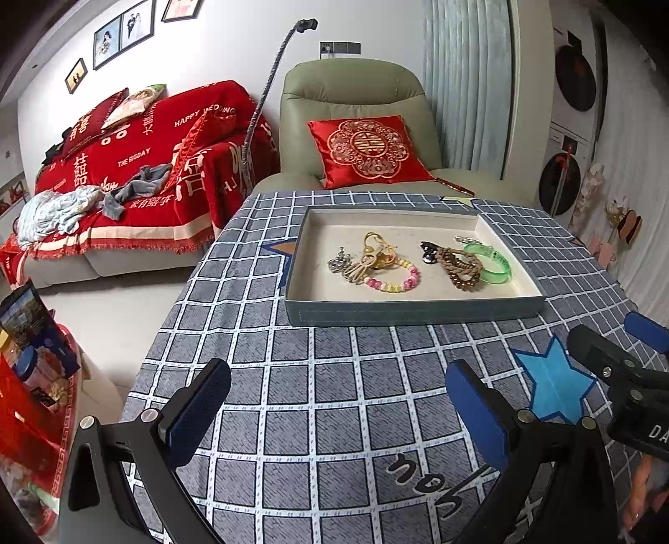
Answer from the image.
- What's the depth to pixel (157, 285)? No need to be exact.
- about 114 cm
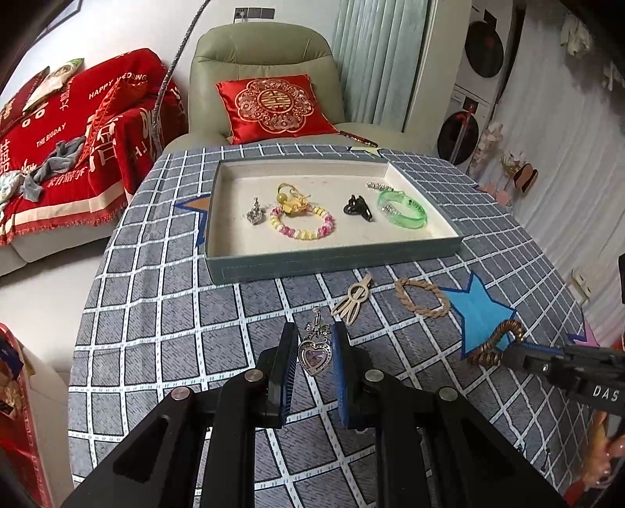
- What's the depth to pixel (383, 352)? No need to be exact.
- about 19 cm
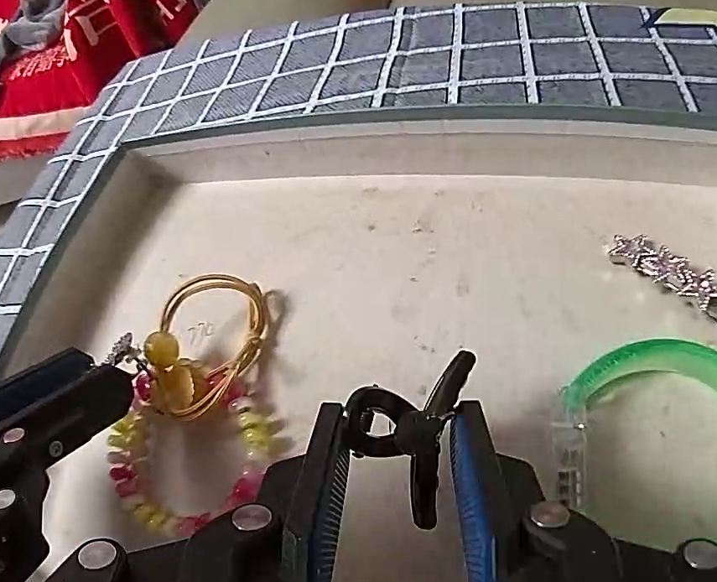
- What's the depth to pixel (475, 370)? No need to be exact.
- about 16 cm
